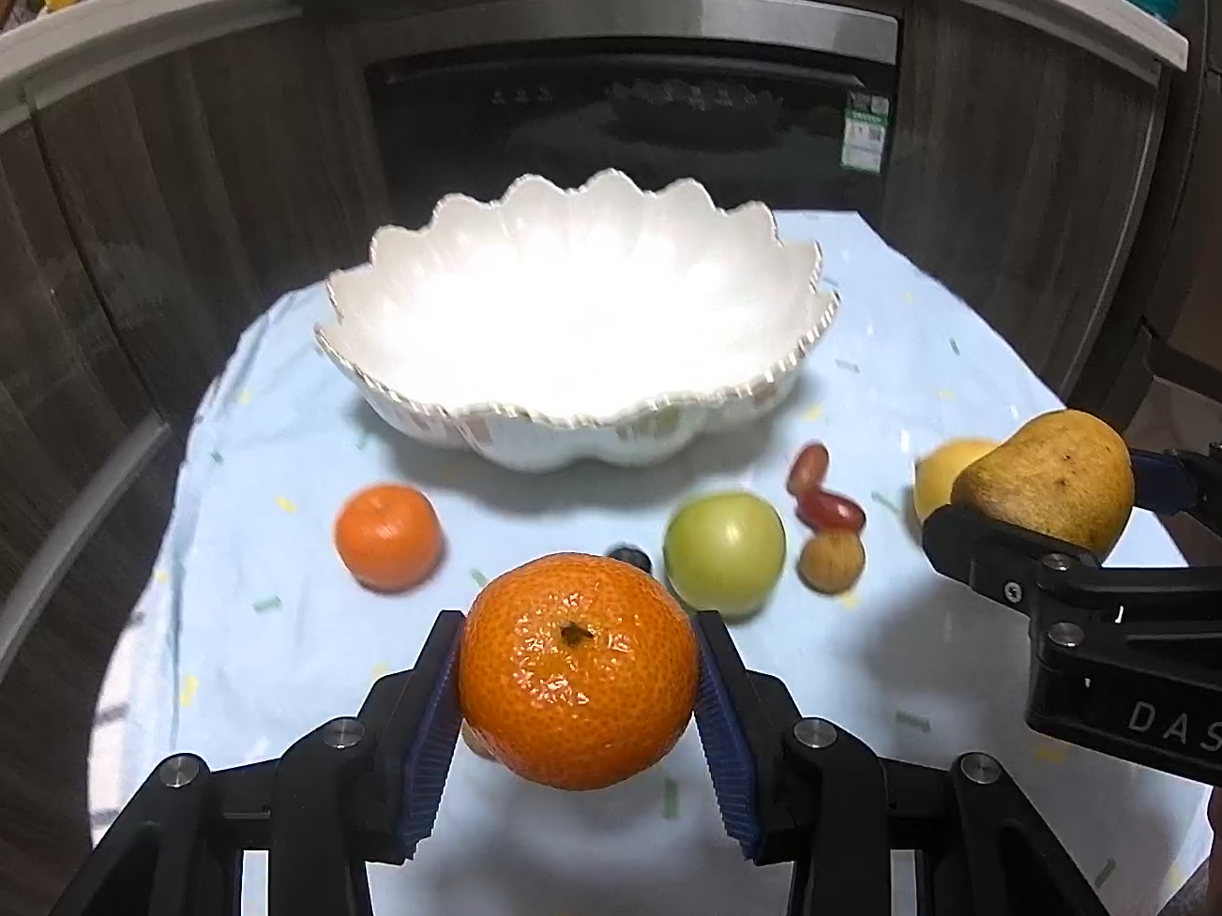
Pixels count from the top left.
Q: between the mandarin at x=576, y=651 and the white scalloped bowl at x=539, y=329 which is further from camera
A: In terms of distance to the camera, between the mandarin at x=576, y=651 and the white scalloped bowl at x=539, y=329 the larger belongs to the white scalloped bowl.
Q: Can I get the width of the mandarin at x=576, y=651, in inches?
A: The real-world width of the mandarin at x=576, y=651 is close to 1.7 inches.
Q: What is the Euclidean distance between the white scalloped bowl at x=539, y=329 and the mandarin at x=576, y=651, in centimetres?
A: The real-world distance between the white scalloped bowl at x=539, y=329 and the mandarin at x=576, y=651 is approximately 30.0 centimetres.
